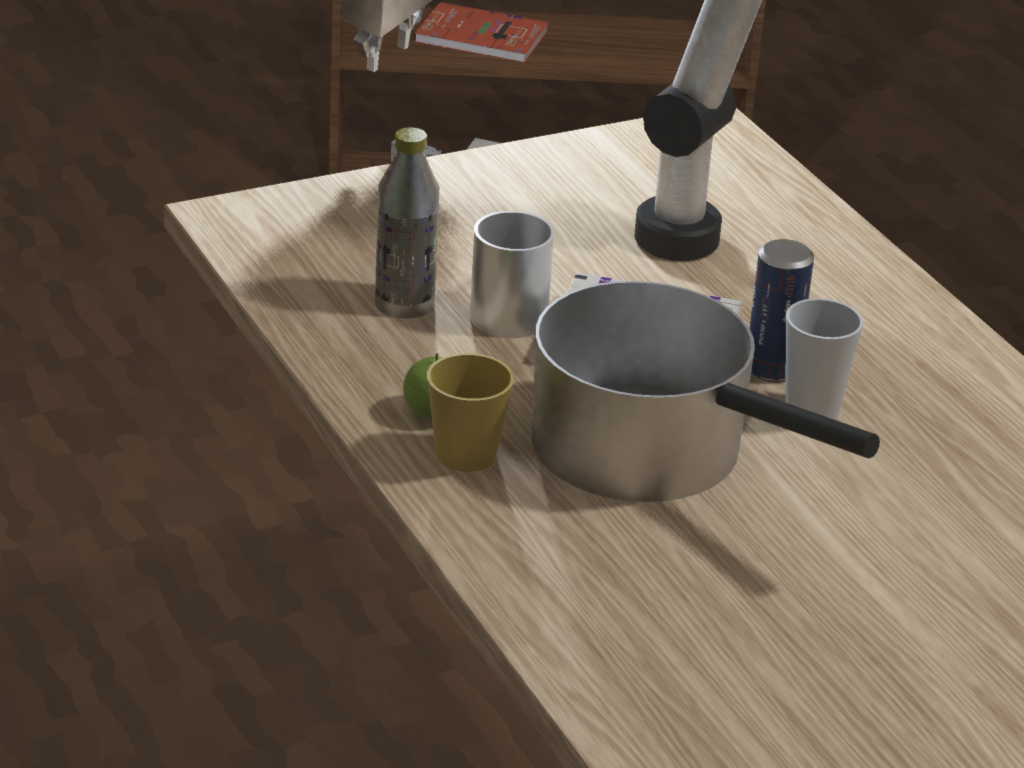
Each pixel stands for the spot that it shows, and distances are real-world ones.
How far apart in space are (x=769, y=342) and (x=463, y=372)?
31.5 cm

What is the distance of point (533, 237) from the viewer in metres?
2.68

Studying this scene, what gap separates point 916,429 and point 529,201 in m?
0.55

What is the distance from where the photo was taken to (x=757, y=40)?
432.4 centimetres

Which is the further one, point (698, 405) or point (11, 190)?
point (11, 190)

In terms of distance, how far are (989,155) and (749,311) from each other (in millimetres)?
2202

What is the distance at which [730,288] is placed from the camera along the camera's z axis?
2.77 metres

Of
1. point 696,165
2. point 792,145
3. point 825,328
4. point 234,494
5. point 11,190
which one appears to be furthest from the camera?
point 792,145

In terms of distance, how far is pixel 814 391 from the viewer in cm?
253.7

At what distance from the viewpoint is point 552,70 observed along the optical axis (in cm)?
435.9

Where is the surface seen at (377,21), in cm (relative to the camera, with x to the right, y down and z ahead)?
(-14.1, -38.0, 283.6)

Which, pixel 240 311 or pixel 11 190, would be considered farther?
pixel 11 190

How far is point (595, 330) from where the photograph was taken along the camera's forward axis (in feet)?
8.40

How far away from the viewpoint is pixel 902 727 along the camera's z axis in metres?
2.20

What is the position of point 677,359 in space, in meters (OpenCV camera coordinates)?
(0.158, -0.023, 2.577)

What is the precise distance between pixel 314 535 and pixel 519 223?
1170mm

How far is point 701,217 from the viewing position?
110.77 inches
